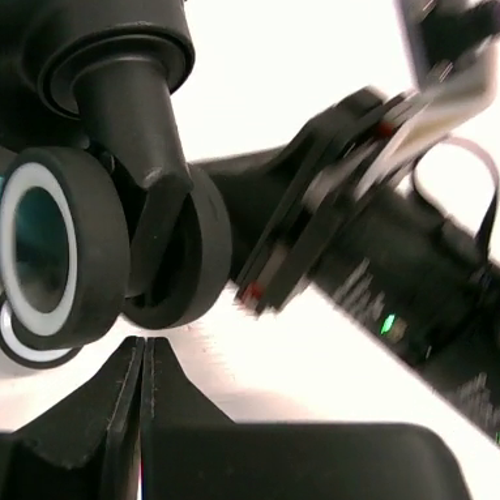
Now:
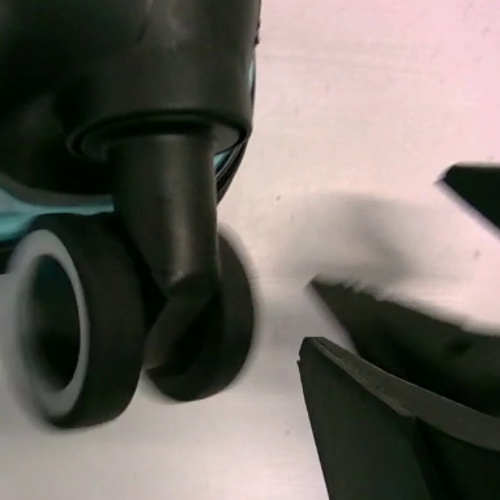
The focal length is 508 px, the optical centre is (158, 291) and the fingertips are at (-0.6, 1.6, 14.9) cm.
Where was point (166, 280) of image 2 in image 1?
[143, 177]
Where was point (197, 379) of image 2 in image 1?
[178, 302]
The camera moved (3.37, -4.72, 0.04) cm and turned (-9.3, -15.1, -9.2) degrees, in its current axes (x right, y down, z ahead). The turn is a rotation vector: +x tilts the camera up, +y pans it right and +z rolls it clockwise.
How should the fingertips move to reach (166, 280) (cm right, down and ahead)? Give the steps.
Same point in image 1: (143, 177)
Lens distortion: small
Corrected for the turn = (143, 177) rotated by (9.3, 15.1, 9.2) degrees = (309, 91)
Parallax in y = 91 - 280 = -189 px
Pixels from centre = 91 - 291 = -200 px
Depth = (focal length * move down - pixels from centre * move ahead) / parallax = (508 * (-4.72) - (-200) * 0.04) / (-189) = (-2397.76 - (-8)) / (-189) = -2389.76 / (-189) = 12.6 cm
Right of the camera = (x - centre x) * depth / focal length = (166 - 158) * 12.6 / 508 = 0.2 cm
Down from the camera = (y - centre y) * depth / focal length = (280 - 291) * 12.6 / 508 = -0.3 cm
Offset = (right, down, depth) - fingertips = (0.2, -0.3, 12.6) - (-0.6, 1.6, 14.9) = (0.8, -1.9, -2.3) cm
Between the fingers? no
